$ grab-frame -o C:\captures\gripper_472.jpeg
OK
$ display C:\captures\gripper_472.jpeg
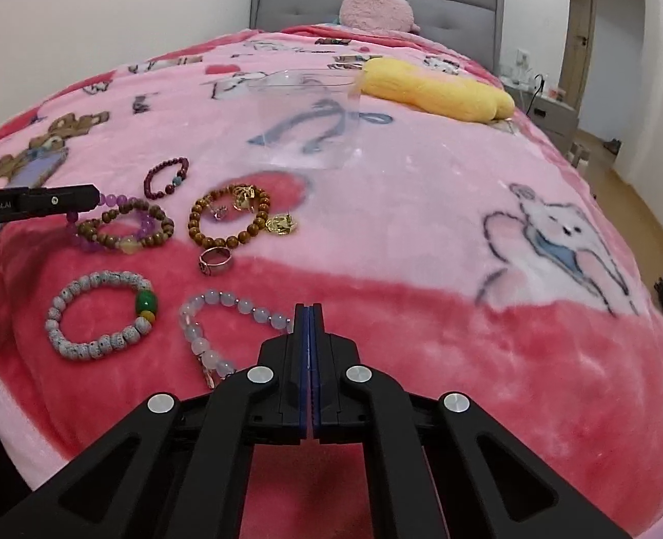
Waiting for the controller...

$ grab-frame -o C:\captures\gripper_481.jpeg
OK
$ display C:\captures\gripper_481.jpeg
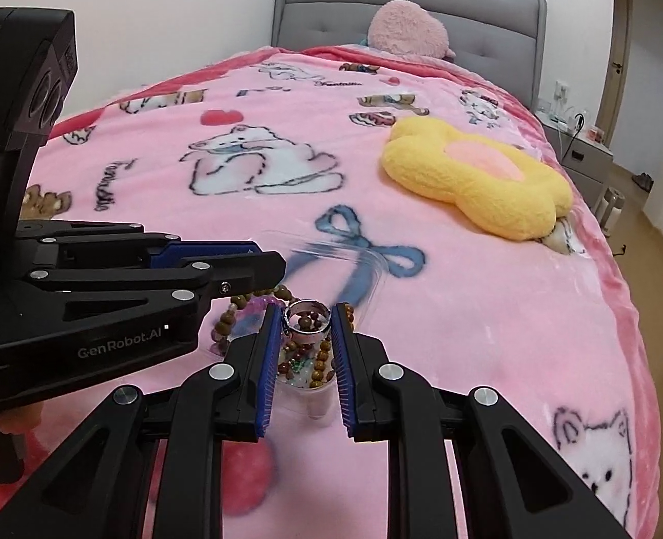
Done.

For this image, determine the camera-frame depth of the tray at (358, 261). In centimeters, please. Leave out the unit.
28.7

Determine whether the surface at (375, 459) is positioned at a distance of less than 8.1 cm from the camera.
no

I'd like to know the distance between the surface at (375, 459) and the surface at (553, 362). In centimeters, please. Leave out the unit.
17.0

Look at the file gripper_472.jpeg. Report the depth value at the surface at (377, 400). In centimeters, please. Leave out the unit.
7.3

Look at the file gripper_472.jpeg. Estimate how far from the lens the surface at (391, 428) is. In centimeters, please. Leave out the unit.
6.4

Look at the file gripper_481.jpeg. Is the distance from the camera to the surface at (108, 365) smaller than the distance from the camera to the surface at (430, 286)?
yes

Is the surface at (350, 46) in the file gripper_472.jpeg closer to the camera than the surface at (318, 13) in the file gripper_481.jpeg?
yes

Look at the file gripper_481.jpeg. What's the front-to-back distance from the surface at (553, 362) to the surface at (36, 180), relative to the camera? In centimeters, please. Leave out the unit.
13.5

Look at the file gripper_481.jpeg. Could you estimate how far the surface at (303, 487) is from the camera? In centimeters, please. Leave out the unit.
14.4

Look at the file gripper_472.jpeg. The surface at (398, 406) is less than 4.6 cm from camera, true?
no

